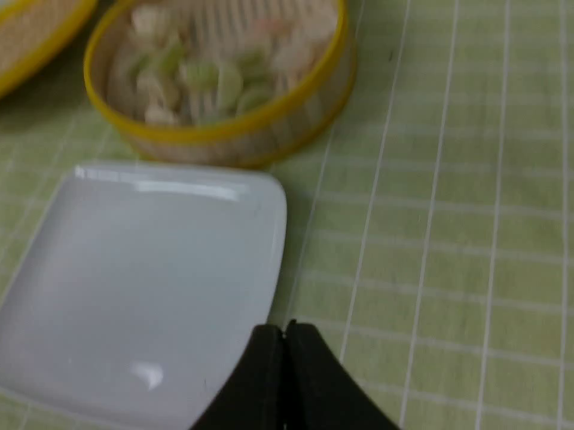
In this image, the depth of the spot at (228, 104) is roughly 0.491 m.
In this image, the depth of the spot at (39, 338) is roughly 0.452 m.
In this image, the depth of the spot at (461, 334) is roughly 0.388 m.
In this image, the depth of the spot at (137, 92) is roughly 0.551 m.
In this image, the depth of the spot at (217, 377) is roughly 0.402 m.
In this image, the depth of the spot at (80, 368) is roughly 0.431 m.
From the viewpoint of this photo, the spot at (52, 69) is 0.645 m away.
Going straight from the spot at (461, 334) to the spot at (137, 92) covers 0.383 m.
